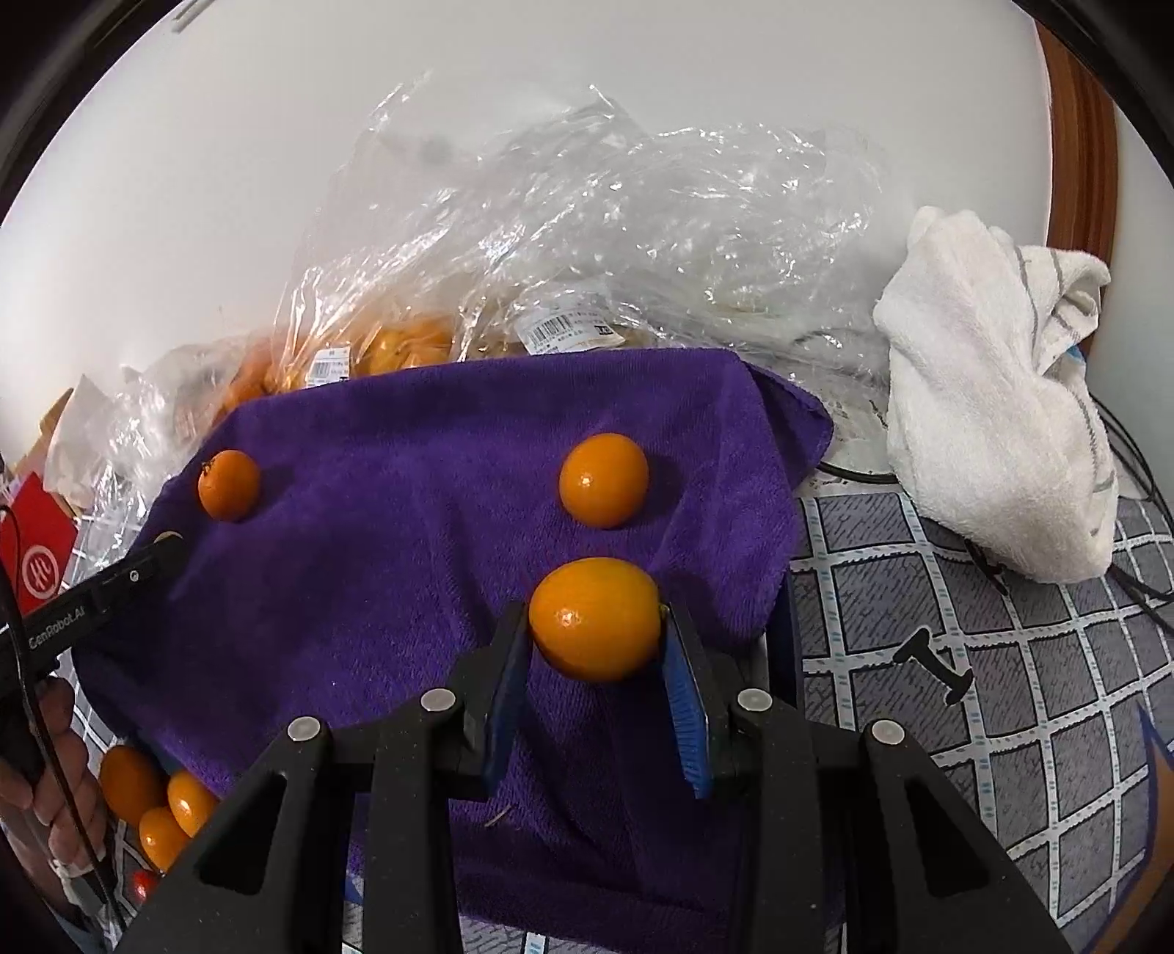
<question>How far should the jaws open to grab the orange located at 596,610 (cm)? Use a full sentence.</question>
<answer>A grasp on the orange located at 596,610 requires a jaw opening of about 3.1 cm.</answer>
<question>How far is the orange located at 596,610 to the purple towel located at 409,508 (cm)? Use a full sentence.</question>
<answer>The orange located at 596,610 and the purple towel located at 409,508 sit about 12.6 cm from each other.</answer>
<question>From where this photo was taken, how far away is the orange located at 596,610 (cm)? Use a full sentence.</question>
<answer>The distance from the camera to the orange located at 596,610 is 10.0 cm.</answer>
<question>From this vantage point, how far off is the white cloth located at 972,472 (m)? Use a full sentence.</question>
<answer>Seen from the camera, the white cloth located at 972,472 lies at a depth of 0.119 m.</answer>
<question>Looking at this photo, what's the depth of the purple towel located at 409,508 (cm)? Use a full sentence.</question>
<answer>Along the camera's viewing axis, the purple towel located at 409,508 is 19.2 cm out.</answer>
